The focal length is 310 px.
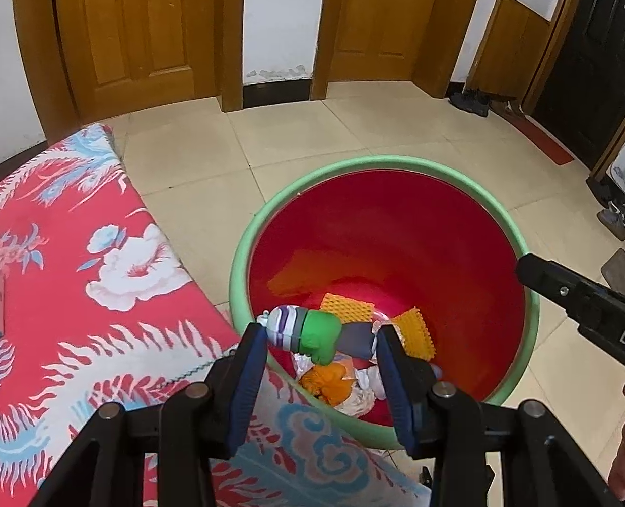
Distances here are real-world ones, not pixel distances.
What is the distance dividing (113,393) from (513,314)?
28.8cm

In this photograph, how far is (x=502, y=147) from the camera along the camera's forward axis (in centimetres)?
146.9

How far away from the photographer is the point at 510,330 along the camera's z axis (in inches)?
8.52

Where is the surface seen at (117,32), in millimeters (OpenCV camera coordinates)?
(-924, -1021, 945)

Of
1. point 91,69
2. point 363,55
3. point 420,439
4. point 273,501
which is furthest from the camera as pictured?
point 363,55

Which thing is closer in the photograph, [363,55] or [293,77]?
[293,77]

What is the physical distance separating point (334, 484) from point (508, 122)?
7.760 ft

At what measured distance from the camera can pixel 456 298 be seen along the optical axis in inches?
12.93

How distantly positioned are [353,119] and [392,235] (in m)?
1.21

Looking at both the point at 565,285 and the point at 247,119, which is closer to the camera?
the point at 565,285

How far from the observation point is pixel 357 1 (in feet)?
4.09

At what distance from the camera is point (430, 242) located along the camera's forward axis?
1.075 ft

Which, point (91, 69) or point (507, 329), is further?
point (91, 69)

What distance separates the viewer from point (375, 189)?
29.5 cm

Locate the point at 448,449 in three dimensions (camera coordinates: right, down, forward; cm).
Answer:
(3.0, 4.4, 5.4)

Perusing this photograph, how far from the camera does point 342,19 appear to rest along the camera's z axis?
1320 mm

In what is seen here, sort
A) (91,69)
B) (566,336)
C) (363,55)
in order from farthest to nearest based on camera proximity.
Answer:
(363,55) > (91,69) > (566,336)

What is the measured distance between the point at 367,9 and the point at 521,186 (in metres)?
1.26

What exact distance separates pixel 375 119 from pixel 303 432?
1521mm

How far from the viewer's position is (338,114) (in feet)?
4.59

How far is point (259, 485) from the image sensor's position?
4.15 inches

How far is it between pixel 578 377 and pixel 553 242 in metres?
0.61

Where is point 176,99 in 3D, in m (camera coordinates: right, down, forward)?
(-0.712, -0.792, 1.348)
